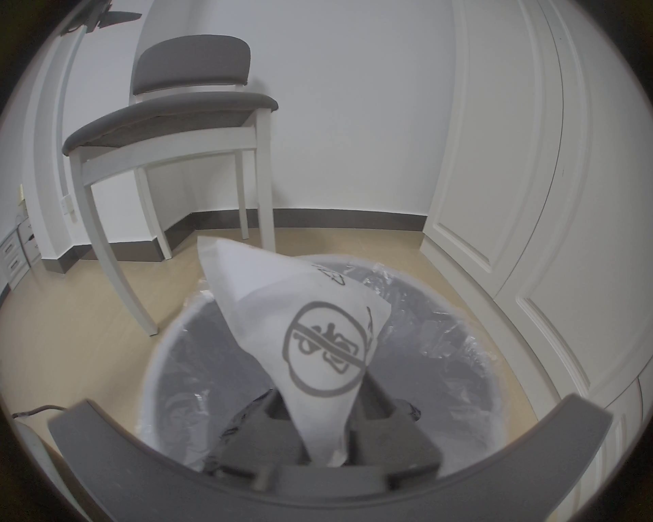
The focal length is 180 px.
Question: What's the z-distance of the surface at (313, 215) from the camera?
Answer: roughly 79.9 cm

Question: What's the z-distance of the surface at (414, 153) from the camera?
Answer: roughly 67.0 cm

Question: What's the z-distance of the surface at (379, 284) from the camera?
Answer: roughly 17.4 cm

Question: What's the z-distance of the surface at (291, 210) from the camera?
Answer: roughly 77.5 cm

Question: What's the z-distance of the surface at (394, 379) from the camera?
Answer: roughly 17.0 cm

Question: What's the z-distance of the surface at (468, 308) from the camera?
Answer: roughly 44.3 cm

